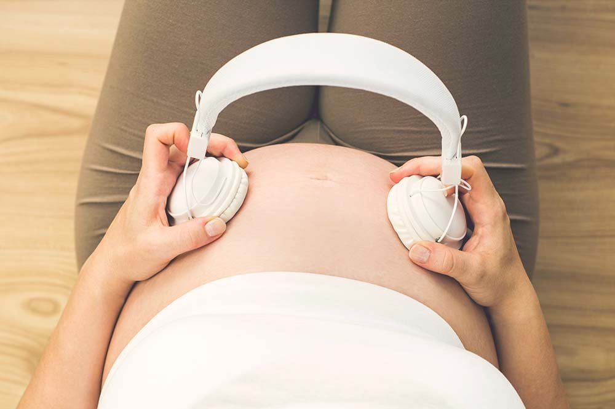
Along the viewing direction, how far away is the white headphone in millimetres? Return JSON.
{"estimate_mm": 499}
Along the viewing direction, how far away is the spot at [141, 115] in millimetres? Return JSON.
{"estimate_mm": 757}
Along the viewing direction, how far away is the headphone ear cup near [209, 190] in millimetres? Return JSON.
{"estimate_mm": 609}
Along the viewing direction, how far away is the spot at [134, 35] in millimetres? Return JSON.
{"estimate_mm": 748}
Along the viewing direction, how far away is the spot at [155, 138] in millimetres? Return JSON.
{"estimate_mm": 637}
